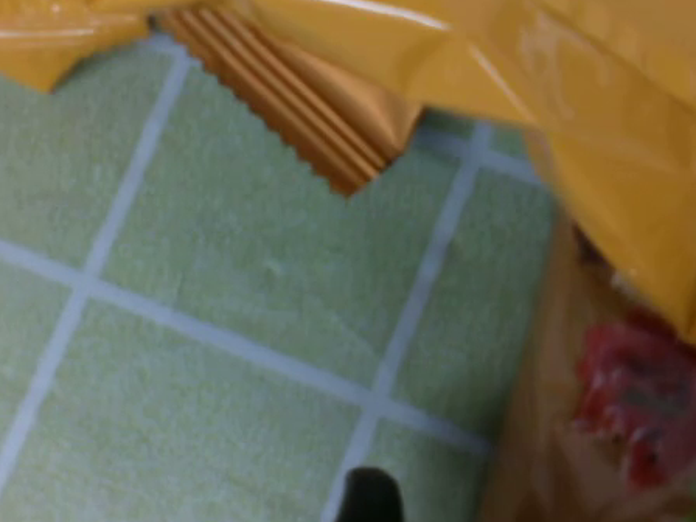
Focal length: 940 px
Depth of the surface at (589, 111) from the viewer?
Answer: It's 0.120 meters away.
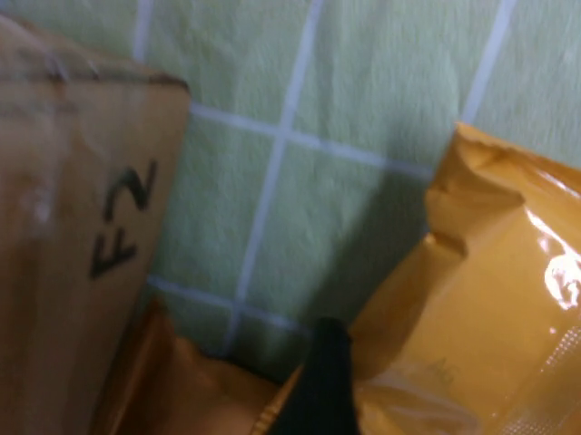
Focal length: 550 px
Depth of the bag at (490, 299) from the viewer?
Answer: It's 0.120 meters away.
